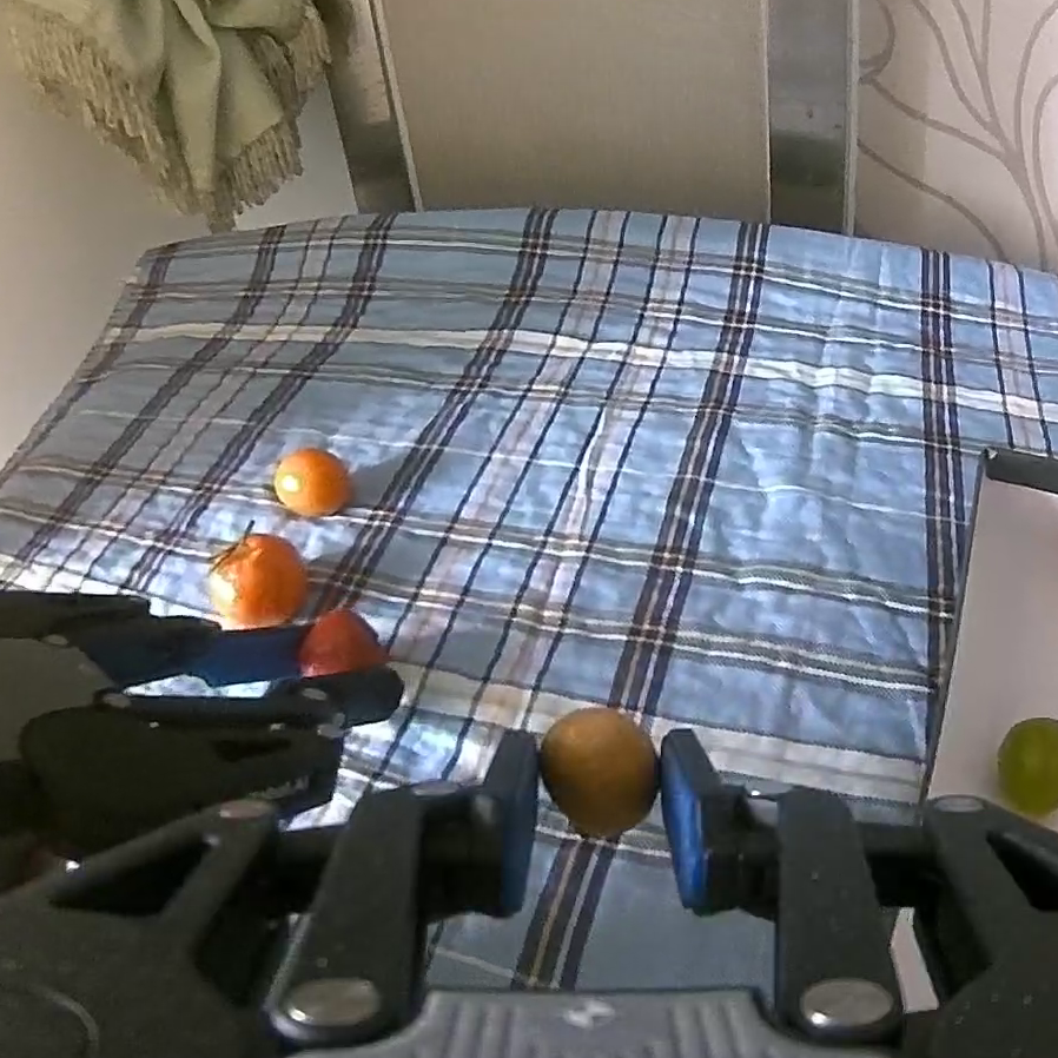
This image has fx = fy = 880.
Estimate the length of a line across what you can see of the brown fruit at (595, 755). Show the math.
Physical span ≈ 2.1 cm
Endpoints: (577, 709), (626, 830)
Apparent span = sqrt((626 - 577)^2 + (830 - 709)^2) = 131 px
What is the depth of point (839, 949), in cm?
6.3
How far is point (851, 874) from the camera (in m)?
0.07
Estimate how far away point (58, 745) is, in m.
0.17
